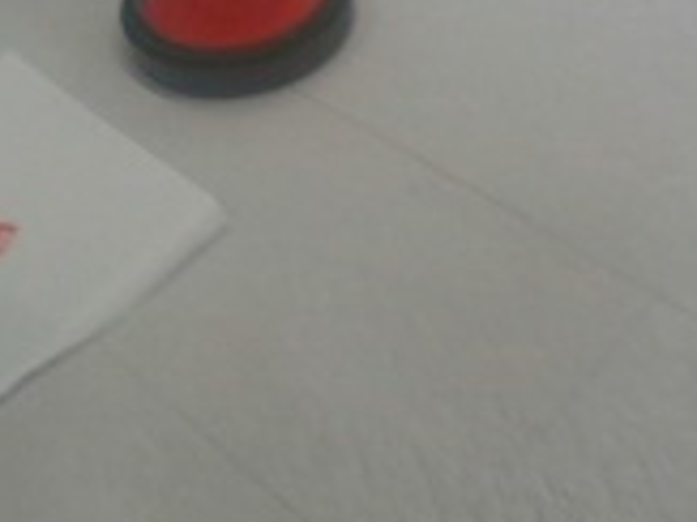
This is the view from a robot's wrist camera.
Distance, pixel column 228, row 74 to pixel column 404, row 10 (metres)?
roughly 0.059 m
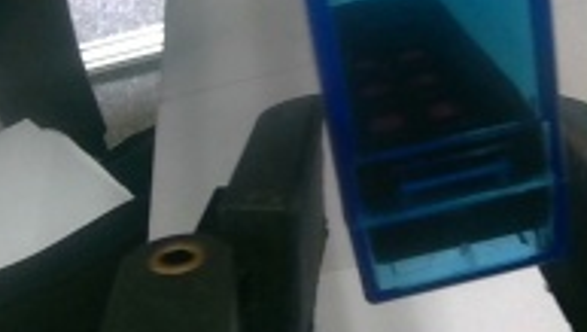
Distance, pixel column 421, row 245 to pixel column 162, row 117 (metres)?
roughly 0.206 m
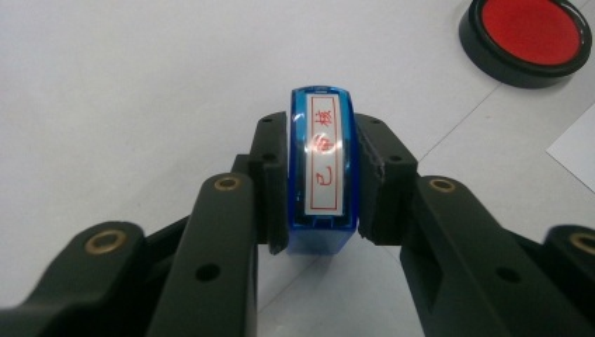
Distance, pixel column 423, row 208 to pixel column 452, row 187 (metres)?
roughly 0.012 m
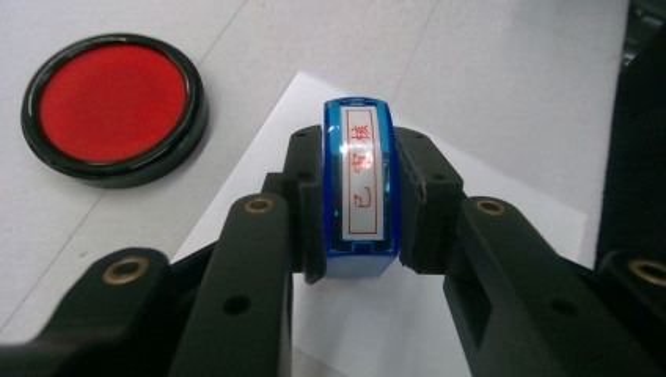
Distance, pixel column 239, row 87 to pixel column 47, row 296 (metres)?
roughly 0.111 m
